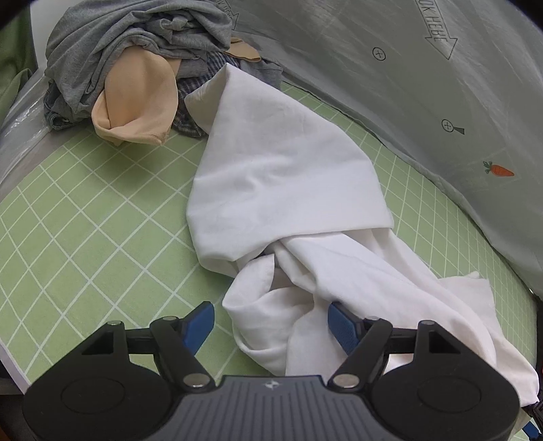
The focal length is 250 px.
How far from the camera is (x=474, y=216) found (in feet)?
1.463

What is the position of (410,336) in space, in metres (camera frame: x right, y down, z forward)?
(0.057, 0.037, 0.089)

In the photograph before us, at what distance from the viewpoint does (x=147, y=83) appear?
9.37 inches

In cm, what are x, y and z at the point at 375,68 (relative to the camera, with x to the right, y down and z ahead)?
(20.7, -35.5, 37.8)

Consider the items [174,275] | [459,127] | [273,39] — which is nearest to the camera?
[174,275]

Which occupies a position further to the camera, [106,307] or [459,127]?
[459,127]

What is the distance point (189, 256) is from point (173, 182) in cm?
10.1

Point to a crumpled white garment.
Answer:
(282, 176)

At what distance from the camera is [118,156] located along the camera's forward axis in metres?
0.278

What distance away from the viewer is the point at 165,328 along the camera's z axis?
0.289ft

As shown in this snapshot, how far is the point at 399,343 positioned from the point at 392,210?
1.088 feet

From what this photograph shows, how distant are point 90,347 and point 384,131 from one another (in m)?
0.573

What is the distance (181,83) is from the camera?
29.2 centimetres

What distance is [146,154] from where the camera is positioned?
292 mm

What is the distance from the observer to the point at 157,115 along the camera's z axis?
0.758ft

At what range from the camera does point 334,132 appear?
0.208 meters

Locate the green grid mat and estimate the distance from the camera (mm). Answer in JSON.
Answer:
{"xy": [85, 221], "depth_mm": 228}

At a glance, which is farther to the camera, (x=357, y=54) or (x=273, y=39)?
(x=273, y=39)

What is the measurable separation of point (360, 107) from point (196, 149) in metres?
0.368
